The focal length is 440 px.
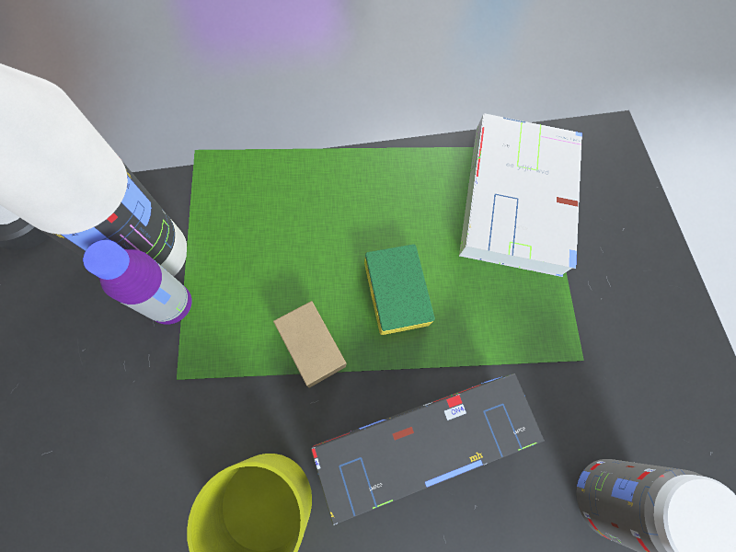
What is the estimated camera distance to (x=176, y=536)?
0.430 meters

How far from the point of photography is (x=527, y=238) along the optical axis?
51.6cm

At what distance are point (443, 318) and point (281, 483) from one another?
0.809ft

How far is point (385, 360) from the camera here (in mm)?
494

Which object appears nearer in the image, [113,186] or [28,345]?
[113,186]

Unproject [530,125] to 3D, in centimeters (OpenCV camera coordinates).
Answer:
(20.8, -19.3, 56.6)

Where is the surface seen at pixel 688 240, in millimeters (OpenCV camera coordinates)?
(943, -104, 1299)

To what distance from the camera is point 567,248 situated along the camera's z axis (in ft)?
1.689

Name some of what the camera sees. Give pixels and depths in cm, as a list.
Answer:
- book (523, 196): 53.3 cm
- sponge (398, 289): 49.0 cm
- box (310, 344): 45.8 cm

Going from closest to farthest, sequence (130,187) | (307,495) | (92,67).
1. (130,187)
2. (307,495)
3. (92,67)

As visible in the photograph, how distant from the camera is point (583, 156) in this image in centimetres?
59.7

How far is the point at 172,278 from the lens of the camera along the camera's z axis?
0.451m

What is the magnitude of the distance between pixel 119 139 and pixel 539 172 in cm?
122.8

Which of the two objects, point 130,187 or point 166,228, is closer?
point 130,187

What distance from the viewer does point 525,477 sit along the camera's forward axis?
46.6 centimetres

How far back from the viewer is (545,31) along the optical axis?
4.980ft

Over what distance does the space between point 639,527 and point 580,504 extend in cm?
9.4

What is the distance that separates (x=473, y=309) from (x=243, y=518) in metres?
0.328
